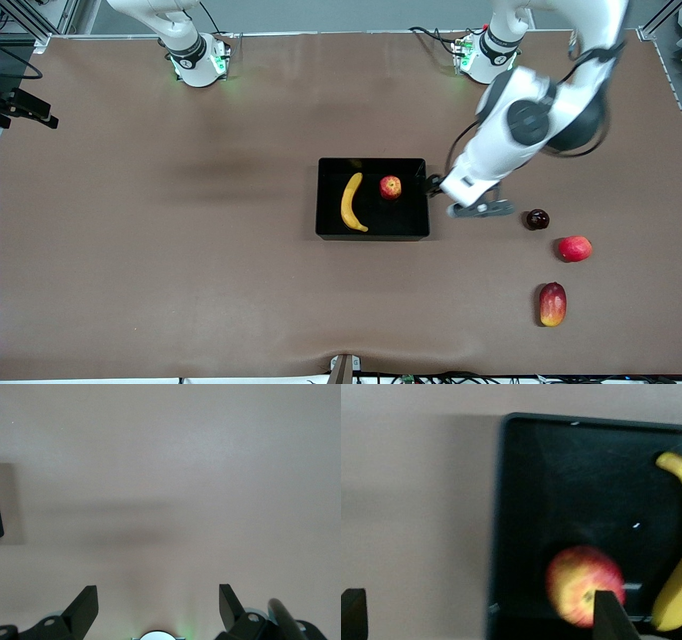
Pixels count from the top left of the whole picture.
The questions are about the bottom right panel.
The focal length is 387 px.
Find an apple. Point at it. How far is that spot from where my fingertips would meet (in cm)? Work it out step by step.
Where the fingertips would meet: pixel (480, 610), depth ≈ 16.4 cm
Apple: pixel (576, 580), depth ≈ 35.5 cm
Ahead = object depth − fingertip depth = 35.5 − 16.4 = 19.1 cm
Right of the fingertips ≈ 7.7 cm
Down from the fingertips ≈ 4.4 cm
Straight-line distance = √(ahead² + right² + down²) = √(19.1² + 7.7² + 4.4²) = 21.1 cm
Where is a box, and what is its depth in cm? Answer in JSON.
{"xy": [581, 479], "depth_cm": 39.9}
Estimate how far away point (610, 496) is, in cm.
40.4
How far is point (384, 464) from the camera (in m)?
0.39
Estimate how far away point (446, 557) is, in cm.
41.3
